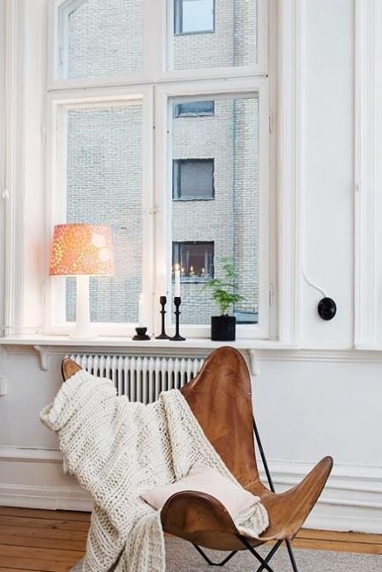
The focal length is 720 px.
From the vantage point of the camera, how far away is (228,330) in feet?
11.8

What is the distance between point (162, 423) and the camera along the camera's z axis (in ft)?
9.25

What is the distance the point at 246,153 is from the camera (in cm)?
378

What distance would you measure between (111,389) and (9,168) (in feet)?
5.47

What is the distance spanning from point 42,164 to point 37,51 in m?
0.62

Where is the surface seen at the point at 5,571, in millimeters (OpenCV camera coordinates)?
(-755, 1161, 2889)

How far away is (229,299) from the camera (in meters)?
3.63

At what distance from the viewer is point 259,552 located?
10.2ft

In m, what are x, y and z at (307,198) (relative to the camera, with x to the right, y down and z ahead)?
(0.57, -0.43, 3.56)

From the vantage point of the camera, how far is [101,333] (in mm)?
3886

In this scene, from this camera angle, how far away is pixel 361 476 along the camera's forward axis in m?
3.44

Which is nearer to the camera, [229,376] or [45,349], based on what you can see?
[229,376]

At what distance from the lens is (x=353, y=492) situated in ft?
11.4

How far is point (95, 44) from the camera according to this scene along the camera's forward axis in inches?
157

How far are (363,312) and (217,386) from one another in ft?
3.13

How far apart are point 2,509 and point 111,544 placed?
5.28ft

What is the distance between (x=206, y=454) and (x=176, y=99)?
1.97m

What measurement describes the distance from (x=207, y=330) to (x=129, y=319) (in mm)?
445

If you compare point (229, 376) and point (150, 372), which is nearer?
point (229, 376)

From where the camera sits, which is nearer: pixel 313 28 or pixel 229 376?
pixel 229 376

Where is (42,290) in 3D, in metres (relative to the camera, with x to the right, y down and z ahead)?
(-0.82, 0.03, 3.95)
